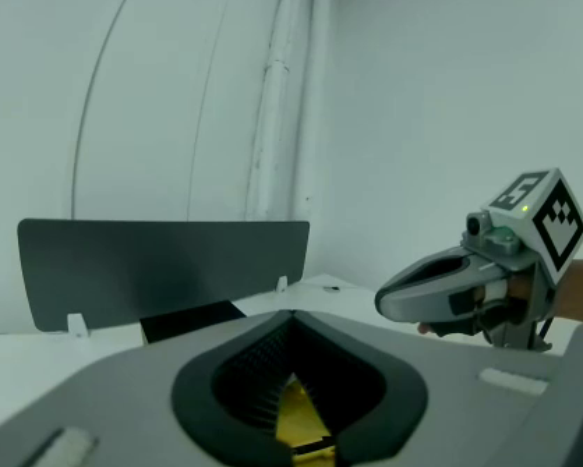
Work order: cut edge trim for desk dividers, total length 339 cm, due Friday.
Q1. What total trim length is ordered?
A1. The work order calls for 339 cm of edge trim.

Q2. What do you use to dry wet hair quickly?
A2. A hair dryer

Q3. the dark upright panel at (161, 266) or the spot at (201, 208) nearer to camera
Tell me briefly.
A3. Pretty sure it's the dark upright panel at (161, 266).

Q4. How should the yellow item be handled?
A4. Grip it gently but firmly, and keep it steady between the gripper's jaws while moving it.

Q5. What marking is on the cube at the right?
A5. Its white faces carry black-and-white, blocky square marker patterns.

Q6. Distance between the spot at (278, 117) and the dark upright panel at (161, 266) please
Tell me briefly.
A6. Around 557mm, point to point.

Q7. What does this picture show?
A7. A gripper's dark jaws are around something yellow in front of a white table with a dark upright panel, while a second hand-held gripper with a marker cube is on the right.

